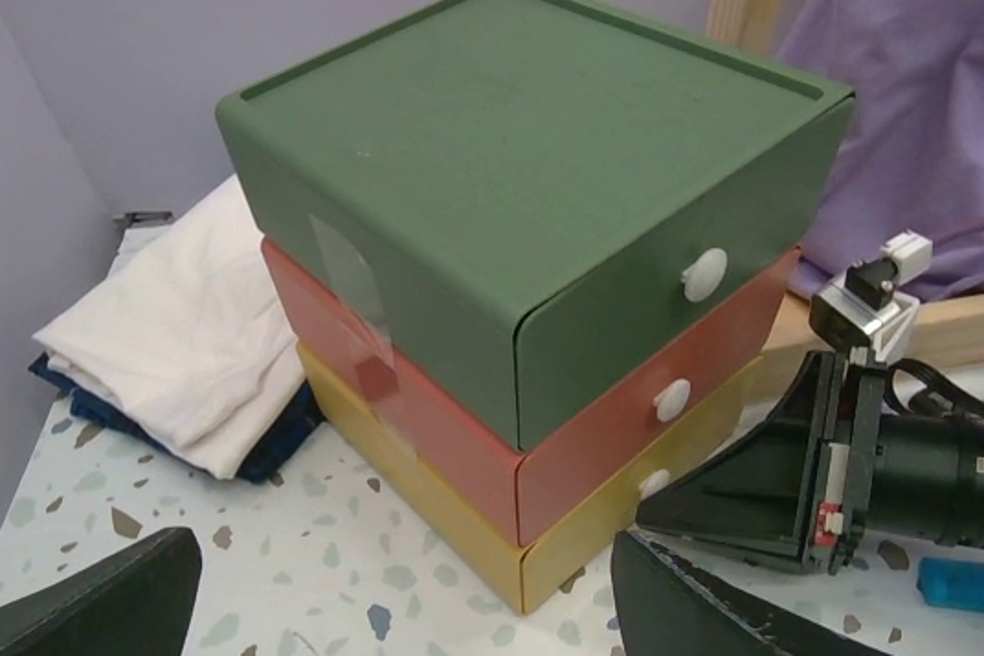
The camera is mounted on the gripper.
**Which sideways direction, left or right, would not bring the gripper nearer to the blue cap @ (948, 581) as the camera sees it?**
left

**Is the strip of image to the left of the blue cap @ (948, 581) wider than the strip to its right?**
yes

